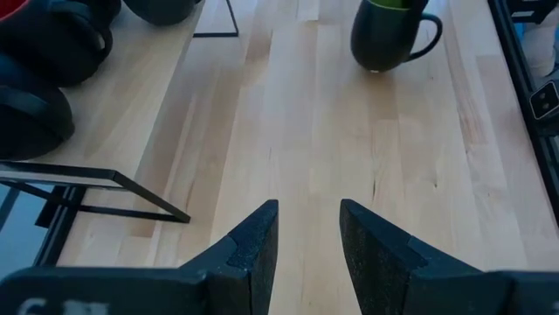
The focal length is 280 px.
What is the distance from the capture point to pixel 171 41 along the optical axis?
15.80 inches

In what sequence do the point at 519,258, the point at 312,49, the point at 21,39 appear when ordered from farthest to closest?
the point at 312,49 → the point at 519,258 → the point at 21,39

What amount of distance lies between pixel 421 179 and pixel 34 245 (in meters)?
0.604

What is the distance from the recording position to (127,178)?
294 mm

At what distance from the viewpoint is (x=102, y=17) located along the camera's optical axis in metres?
0.371

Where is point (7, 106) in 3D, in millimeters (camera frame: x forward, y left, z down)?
(258, 253, -50)

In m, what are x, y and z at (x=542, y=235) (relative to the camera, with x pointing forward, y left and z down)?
(0.367, -0.343, 0.098)

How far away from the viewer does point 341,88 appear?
508 mm

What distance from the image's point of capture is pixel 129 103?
1.176ft

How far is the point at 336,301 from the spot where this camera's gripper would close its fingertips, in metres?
0.307

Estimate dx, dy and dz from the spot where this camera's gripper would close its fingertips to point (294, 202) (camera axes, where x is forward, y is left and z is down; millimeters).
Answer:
(318, -9, 44)

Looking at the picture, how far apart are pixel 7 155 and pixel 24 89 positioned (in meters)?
0.081

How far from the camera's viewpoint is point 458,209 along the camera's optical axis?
394 millimetres

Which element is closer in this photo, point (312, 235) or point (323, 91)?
point (312, 235)

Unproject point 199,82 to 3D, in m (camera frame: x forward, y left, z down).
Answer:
(0.556, 0.162, -0.154)

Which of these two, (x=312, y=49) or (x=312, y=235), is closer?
(x=312, y=235)

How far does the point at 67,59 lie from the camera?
33.6 cm

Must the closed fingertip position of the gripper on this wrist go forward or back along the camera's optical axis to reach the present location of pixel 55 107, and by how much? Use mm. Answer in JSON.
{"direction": "forward", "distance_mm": 175}

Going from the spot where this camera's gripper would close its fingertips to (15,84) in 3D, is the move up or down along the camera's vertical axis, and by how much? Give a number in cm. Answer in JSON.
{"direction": "up", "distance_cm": 9.3}

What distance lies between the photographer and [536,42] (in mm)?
836

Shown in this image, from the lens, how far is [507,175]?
16.00 inches

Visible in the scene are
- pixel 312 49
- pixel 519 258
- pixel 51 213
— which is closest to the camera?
pixel 519 258

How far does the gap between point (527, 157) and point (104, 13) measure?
2.083 feet

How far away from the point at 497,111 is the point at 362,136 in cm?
22.1

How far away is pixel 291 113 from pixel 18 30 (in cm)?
36.1

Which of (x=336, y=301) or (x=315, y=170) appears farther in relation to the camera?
(x=315, y=170)

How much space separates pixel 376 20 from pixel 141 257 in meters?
0.494
